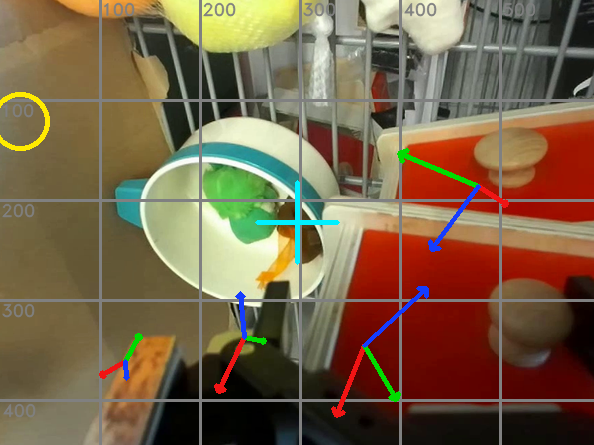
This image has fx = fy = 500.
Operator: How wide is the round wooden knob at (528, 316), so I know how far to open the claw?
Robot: Best guess: 2.3 centimeters.
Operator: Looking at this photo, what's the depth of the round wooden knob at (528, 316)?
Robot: I'd estimate 14.8 centimeters.
